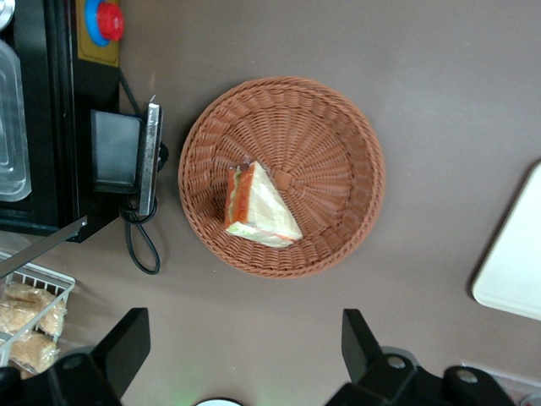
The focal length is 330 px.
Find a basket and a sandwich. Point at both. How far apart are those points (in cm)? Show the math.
Basket: at (338, 152), depth ≈ 48.8 cm
Sandwich: at (263, 207), depth ≈ 43.8 cm
Gap across the image ≈ 13.7 cm
Depth gap = 48.8 - 43.8 = 5.0 cm
Distance = sqrt(gap across the image^2 + depth gap^2) = sqrt(13.7^2 + 5.0^2) = 14.6 cm
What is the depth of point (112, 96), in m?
0.47
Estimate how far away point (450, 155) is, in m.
0.50
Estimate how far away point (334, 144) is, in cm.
48.4
